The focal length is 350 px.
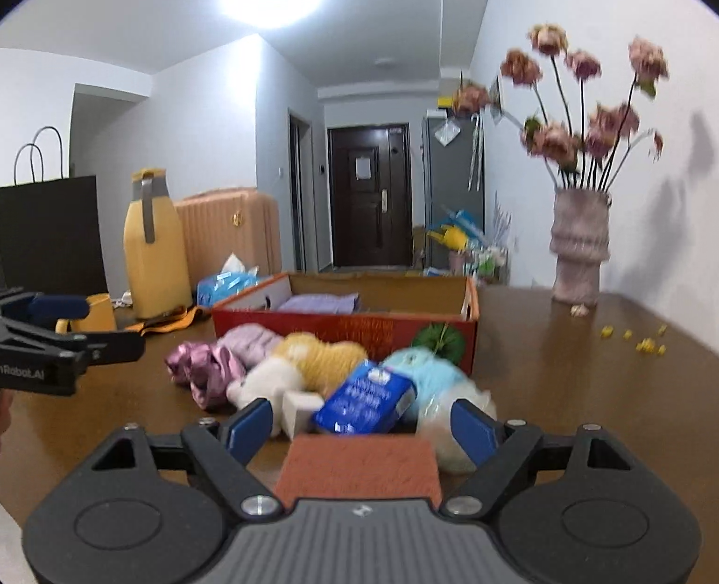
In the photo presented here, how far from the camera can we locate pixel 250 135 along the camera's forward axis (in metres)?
2.75

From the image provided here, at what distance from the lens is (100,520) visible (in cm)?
3.7

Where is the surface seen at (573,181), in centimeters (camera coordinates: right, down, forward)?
(43.3, -23.5, 58.8)

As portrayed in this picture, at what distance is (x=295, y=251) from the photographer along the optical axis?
389.2 cm

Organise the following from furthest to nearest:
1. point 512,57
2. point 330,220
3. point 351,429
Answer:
point 330,220
point 512,57
point 351,429

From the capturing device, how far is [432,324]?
352 millimetres

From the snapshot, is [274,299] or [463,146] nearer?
[274,299]

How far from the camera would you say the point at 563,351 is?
408 millimetres

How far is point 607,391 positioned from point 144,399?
1.709ft

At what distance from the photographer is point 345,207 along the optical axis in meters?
4.94

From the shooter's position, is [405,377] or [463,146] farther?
[463,146]

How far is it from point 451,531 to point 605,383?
386 millimetres

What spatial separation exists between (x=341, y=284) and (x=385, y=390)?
36.2 cm

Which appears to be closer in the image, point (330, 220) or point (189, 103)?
point (189, 103)

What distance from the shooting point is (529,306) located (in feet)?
2.00

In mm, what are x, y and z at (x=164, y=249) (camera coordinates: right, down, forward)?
(-392, -93, 618)

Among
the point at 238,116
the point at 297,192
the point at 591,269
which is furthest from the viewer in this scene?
the point at 297,192

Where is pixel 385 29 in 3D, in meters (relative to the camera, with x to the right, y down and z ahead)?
(0.240, -2.555, 2.643)

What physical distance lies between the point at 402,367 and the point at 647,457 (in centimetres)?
24.8

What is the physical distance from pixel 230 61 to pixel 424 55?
2.08 meters

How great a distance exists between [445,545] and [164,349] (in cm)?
53.9

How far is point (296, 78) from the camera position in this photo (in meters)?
3.55

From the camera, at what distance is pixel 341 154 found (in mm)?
4773
